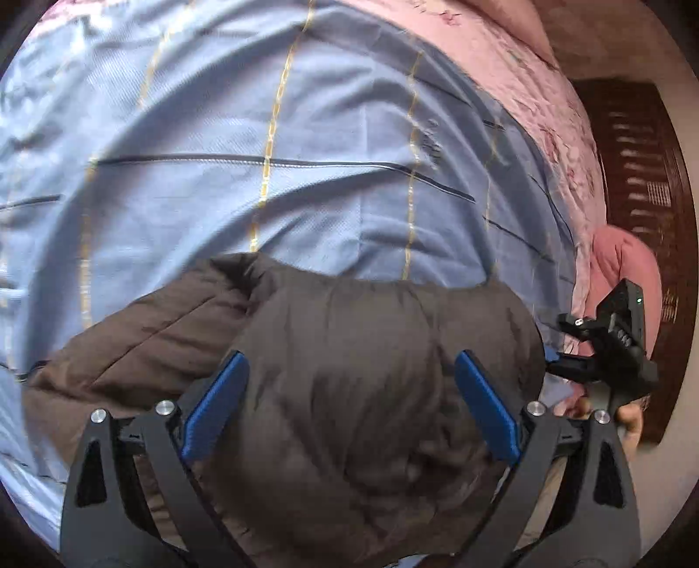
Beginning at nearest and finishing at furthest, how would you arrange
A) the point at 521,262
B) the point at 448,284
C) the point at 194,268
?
the point at 194,268 → the point at 448,284 → the point at 521,262

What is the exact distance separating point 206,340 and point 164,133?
0.519ft

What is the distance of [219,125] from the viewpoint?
168 millimetres

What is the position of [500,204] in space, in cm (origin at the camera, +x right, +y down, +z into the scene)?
(21.6, -10.7, 33.2)

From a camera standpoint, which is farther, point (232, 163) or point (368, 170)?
point (368, 170)

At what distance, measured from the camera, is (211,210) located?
0.173 metres

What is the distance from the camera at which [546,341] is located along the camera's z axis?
1.401 feet

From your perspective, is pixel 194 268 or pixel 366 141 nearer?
pixel 194 268

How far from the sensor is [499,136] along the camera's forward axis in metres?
0.322

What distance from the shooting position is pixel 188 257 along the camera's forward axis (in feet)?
0.547

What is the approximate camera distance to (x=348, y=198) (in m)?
0.224

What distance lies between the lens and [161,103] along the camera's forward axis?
13.4cm

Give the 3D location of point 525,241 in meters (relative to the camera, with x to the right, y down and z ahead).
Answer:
(0.286, -0.061, 0.366)

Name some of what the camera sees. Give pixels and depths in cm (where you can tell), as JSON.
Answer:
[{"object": "blue bedsheet", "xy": [261, 131], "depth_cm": 18.5}, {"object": "pink flowered quilt", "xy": [546, 109], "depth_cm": 44.8}, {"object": "brown padded jacket", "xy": [349, 371]}]

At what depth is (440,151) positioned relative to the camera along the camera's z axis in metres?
0.274

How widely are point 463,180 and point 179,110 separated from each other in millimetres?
309

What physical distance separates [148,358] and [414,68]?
1.281 ft

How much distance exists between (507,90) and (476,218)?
329 mm
